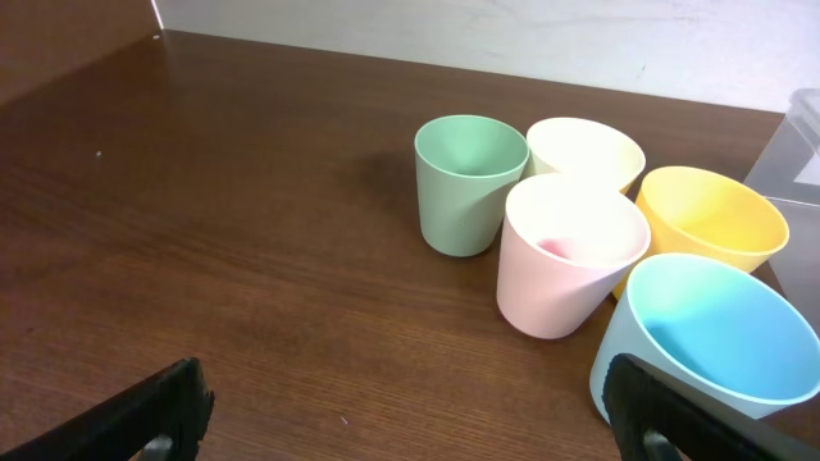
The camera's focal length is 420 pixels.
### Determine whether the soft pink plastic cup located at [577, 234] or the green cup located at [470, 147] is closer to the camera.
soft pink plastic cup

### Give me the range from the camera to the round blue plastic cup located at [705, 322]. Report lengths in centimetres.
22.0

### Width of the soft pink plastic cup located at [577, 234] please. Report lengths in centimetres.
9.6

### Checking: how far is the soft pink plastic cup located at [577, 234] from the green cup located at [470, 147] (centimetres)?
10.0

